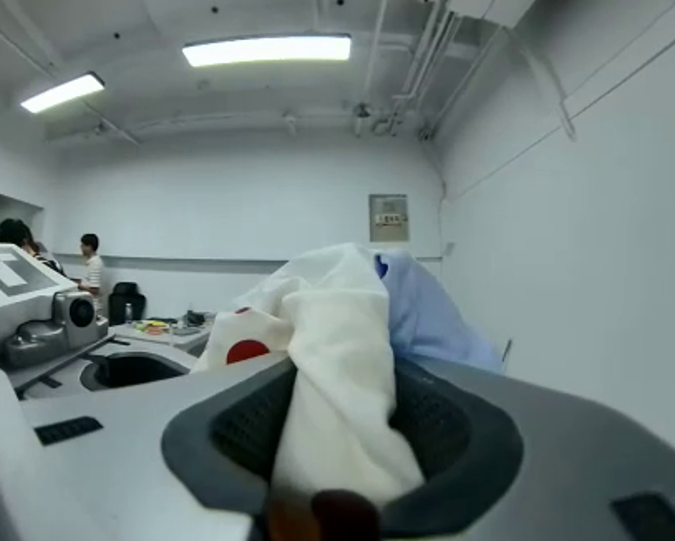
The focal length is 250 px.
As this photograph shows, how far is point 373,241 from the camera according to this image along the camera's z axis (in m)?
2.763

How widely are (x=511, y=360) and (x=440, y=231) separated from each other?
1.598m

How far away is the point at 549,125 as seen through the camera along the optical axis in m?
1.117

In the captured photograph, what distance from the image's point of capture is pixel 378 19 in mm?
1146

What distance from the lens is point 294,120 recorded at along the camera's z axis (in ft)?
7.445

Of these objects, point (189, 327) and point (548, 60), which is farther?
point (189, 327)

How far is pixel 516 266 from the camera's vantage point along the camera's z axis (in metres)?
1.653

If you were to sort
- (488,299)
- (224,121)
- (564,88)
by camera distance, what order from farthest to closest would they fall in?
(224,121), (488,299), (564,88)

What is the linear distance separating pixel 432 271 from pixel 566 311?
1.634 meters

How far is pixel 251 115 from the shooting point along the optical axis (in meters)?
2.327

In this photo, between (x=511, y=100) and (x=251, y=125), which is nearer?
(x=511, y=100)

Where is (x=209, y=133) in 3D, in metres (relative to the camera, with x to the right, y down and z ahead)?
(-1.645, -1.676, 2.676)

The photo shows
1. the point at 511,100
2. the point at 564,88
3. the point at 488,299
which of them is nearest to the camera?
the point at 564,88

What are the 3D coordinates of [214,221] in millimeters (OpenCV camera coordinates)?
(-1426, -533, 2703)

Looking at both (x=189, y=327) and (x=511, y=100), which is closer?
(x=511, y=100)

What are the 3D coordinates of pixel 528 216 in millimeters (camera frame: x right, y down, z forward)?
(1352, -340, 1477)

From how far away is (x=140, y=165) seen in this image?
2.641m

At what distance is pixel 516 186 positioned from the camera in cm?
155.4

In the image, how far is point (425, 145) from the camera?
276.2cm

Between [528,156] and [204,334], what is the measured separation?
305.3 cm

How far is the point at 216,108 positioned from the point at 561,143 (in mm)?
3150

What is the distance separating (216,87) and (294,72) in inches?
35.28

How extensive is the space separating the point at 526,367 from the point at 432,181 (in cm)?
219.3
